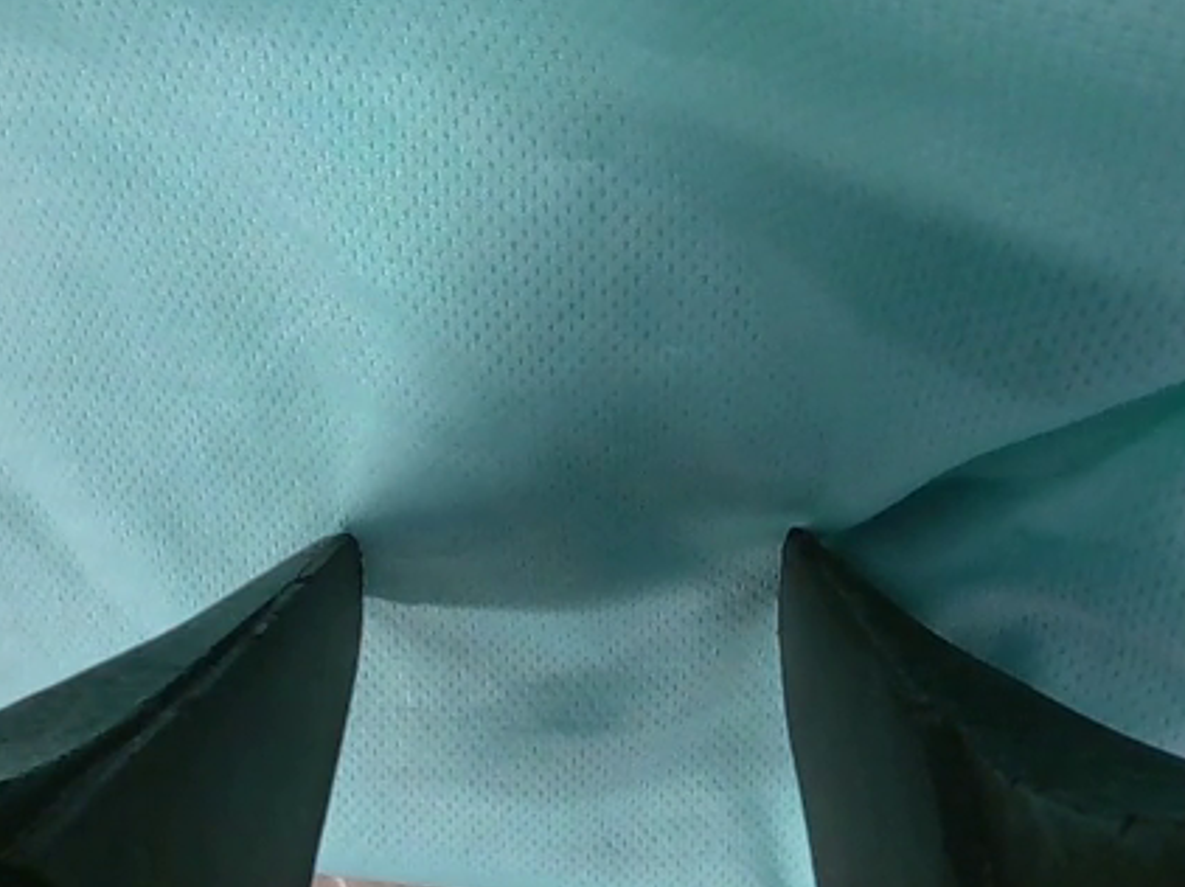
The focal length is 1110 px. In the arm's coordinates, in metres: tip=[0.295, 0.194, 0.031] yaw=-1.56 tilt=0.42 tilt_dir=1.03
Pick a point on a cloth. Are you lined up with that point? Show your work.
Cloth: pixel (560, 178)
Going straight down, the gripper lands at: (563, 563)
Offset right in the image ≈ 0.004 m
Offset up in the image ≈ 0.059 m
Image right, in the arm's axes = (cos(yaw), sin(yaw)) = (cos(-1.56), sin(-1.56)) = (0.011, -1.000)
Image up, in the arm's axes = (-sin(yaw), cos(yaw)) = (1.000, 0.011)
Move = offset right × image right + offset up × image up = 0.004 × (0.011, -1.000) + 0.059 × (1.000, 0.011) = (0.059, -0.003) m
Target = tip + move = (0.295, 0.194) + (0.059, -0.003) = (0.354, 0.191) m
Distance to move = √(0.059² + (-0.003)²) = 0.059 m
Lined up (within 0.02 m)? 0.059 ≥ 0.02, so no
